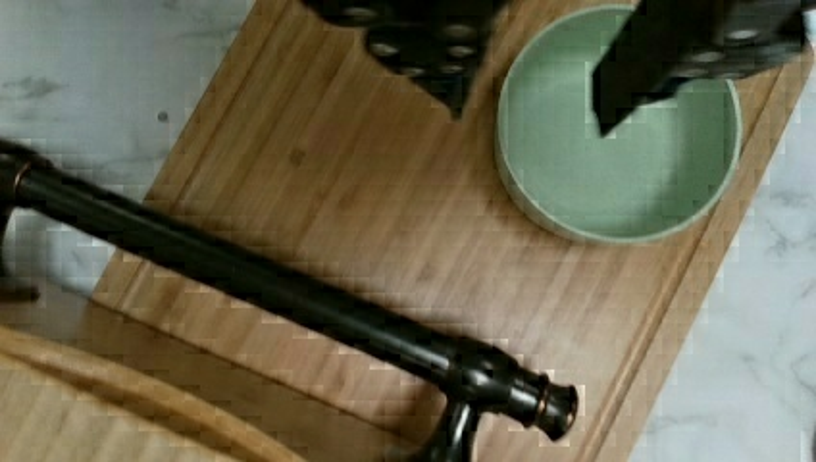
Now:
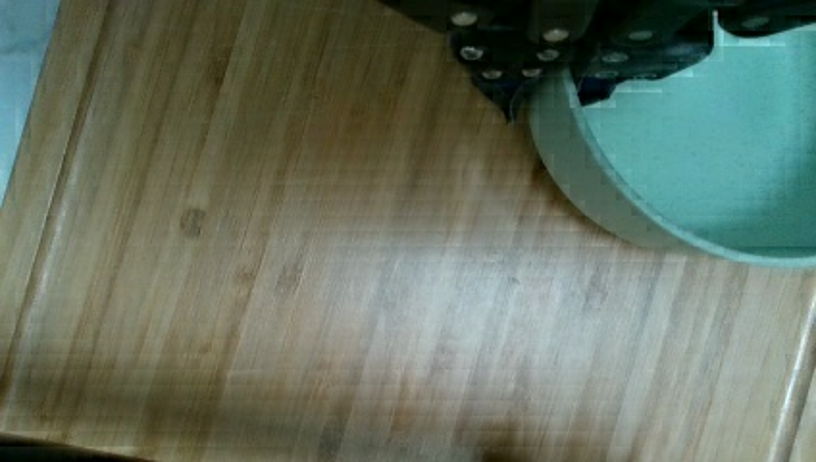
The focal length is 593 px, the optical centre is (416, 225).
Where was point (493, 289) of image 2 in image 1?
[466, 236]
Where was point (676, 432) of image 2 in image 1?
[560, 348]
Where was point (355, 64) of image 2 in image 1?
[413, 86]
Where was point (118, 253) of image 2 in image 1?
[249, 165]
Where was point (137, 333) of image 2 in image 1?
[248, 215]
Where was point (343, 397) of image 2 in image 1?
[361, 281]
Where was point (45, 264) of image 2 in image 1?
[204, 163]
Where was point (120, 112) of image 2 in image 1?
[270, 85]
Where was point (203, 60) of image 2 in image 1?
[325, 65]
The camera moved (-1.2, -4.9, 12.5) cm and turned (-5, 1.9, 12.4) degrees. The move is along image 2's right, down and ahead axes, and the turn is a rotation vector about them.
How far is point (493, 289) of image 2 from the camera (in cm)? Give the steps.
In image 1: (466, 236)
Lens distortion: small
With the camera's turn undone = (466, 236) rotated by (5, -1.9, -12.4) degrees = (442, 176)
Disparity in y = 176 - 289 = -113 px
Pixels from centre = 176 - 225 = -49 px
Depth = (focal length * move down - pixels from centre * move ahead) / disparity = (593 * (-4.9) - (-49) * 12.5) / (-113) = (-2905.7 - (-612.5)) / (-113) = -2293.2 / (-113) = 20.3 cm
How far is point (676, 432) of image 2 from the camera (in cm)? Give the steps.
In image 1: (560, 348)
Lens distortion: small
With the camera's turn undone = (560, 348) rotated by (5, -1.9, -12.4) degrees = (555, 264)
Disparity in y = 264 - 432 = -168 px
Pixels from centre = 264 - 225 = 39 px
Depth = (focal length * move down - pixels from centre * move ahead) / disparity = (593 * (-4.9) - 39 * 12.5) / (-168) = (-2905.7 - 487.5) / (-168) = -3393.2 / (-168) = 20.2 cm
